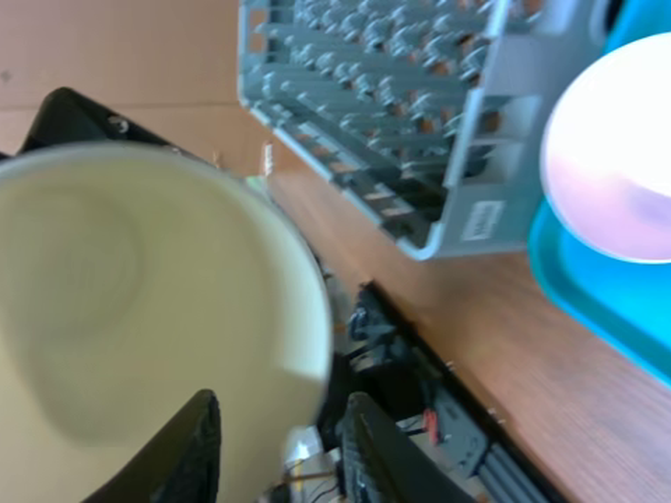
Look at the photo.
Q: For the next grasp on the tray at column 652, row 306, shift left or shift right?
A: I'm going with right.
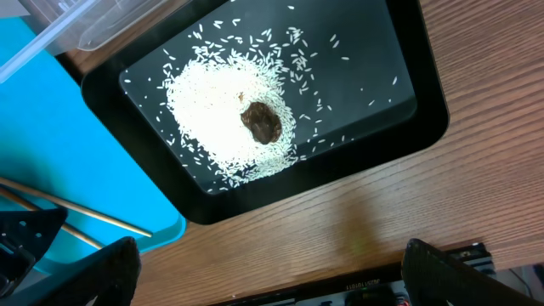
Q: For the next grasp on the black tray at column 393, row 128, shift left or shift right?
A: I'm going with right.
